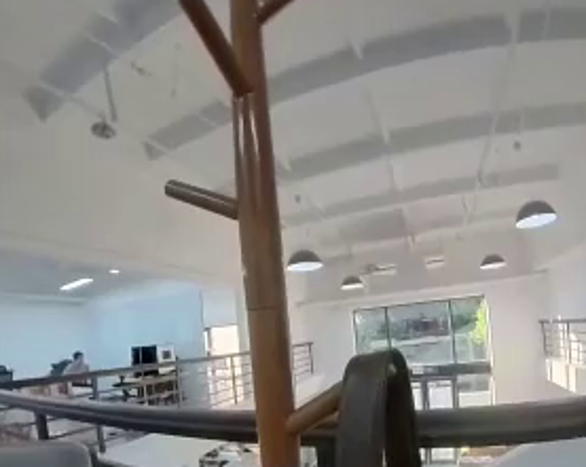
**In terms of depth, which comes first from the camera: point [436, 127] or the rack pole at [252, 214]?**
The rack pole at [252, 214]

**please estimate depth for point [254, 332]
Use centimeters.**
About 21.8 cm

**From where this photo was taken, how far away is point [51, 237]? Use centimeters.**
About 348.8 cm

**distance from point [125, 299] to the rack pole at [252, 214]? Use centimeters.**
About 547.8 cm

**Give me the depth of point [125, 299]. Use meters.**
About 4.883 m

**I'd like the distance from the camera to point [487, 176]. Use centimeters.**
About 461.7 cm

